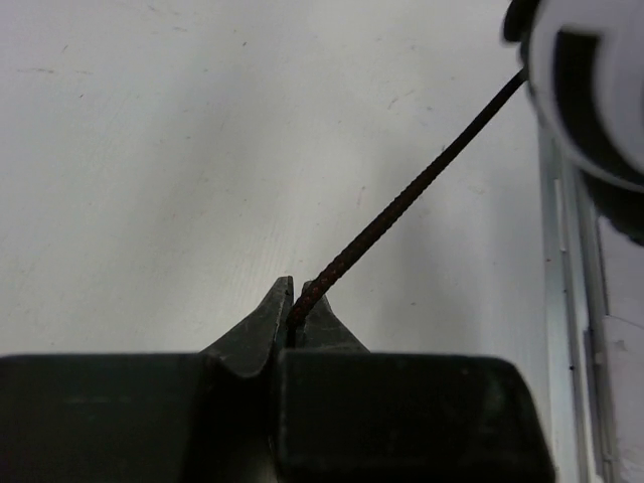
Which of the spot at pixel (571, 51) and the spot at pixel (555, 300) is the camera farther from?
spot at pixel (555, 300)

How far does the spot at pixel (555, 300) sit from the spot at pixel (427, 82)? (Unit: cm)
24.0

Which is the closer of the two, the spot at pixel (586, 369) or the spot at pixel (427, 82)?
spot at pixel (586, 369)

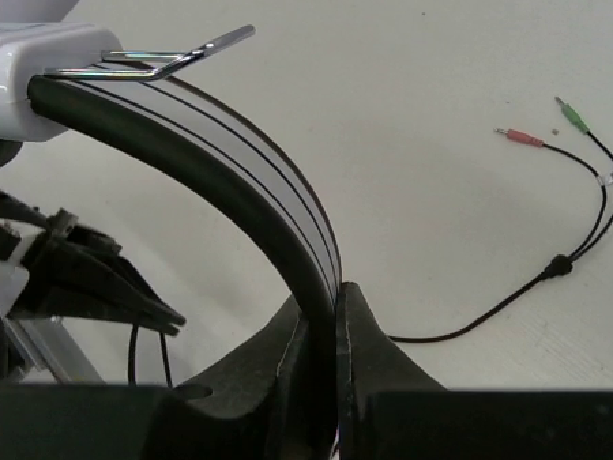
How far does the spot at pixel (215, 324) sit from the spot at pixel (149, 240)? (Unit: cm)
14.2

